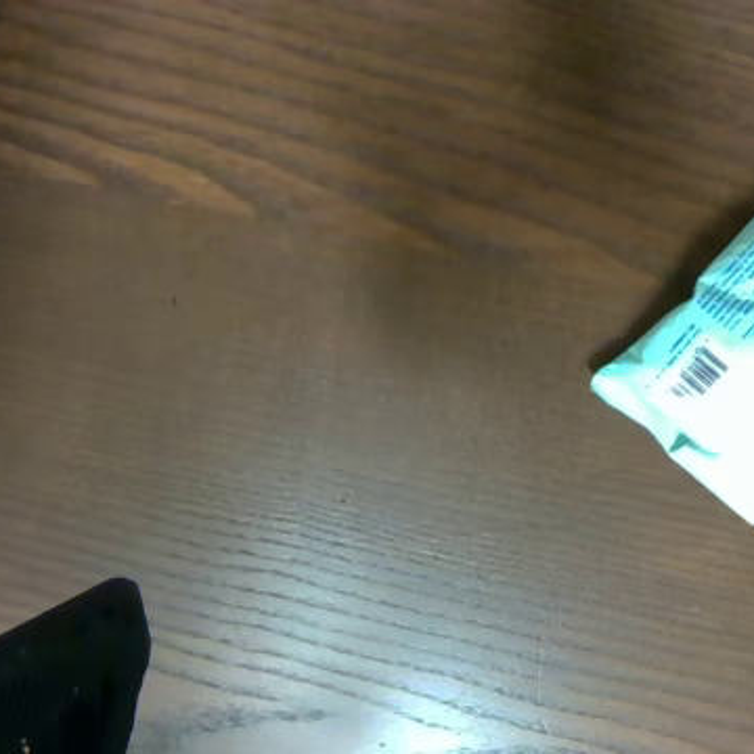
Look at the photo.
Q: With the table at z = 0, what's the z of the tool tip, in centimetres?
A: The drop is 16.7cm.
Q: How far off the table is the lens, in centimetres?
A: The camera is at 26.2cm.
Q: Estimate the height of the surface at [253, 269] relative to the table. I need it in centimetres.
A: It's 0.0cm up.
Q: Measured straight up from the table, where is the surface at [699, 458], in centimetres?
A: It's 1.7cm up.
